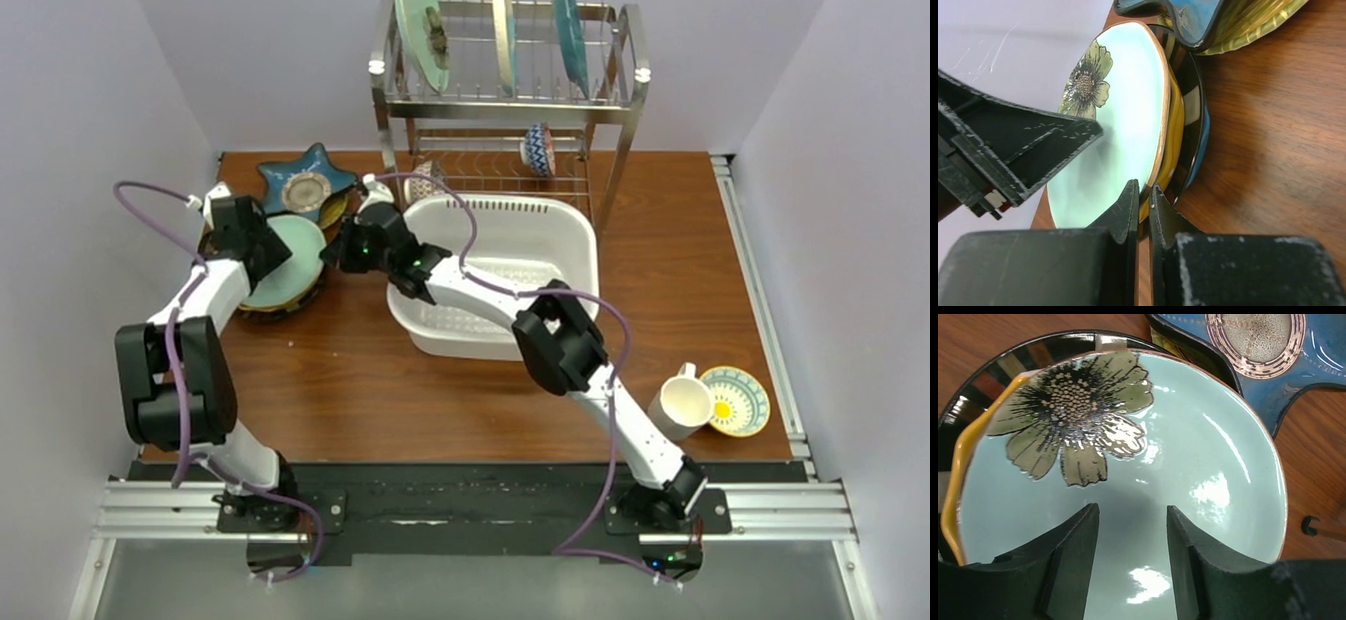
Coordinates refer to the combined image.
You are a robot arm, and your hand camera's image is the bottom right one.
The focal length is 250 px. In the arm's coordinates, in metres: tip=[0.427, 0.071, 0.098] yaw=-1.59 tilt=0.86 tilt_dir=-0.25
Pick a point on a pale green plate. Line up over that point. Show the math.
Pale green plate: pixel (1212, 480)
Where the gripper would land: (1127, 506)
Error right in the picture ≈ 0.057 m
Error up in the picture ≈ 0.017 m
Picture right, in the arm's axes = (cos(yaw), sin(yaw)) = (cos(-1.59), sin(-1.59)) = (-0.019, -1.000)
Picture up, in the arm's axes = (-sin(yaw), cos(yaw)) = (1.000, -0.019)
Move = error right × picture right + error up × picture up = 0.057 × (-0.019, -1.000) + 0.017 × (1.000, -0.019) = (0.016, -0.057) m
Goal = tip + move = (0.427, 0.071) + (0.016, -0.057) = (0.443, 0.014) m
Length of the move = √(0.016² + (-0.057)²) = 0.059 m
Lined up to begin with (within 0.02 m)? 0.059 ≥ 0.02, so no
